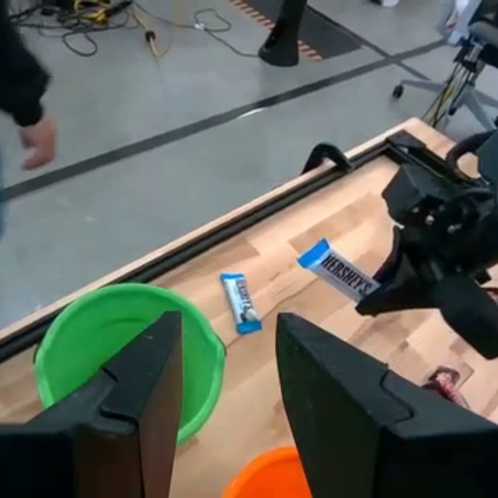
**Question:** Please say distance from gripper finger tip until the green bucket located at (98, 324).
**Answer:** 37.8 cm

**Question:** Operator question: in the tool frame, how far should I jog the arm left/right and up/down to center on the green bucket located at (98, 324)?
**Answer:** 10.7 cm left / 17.4 cm down

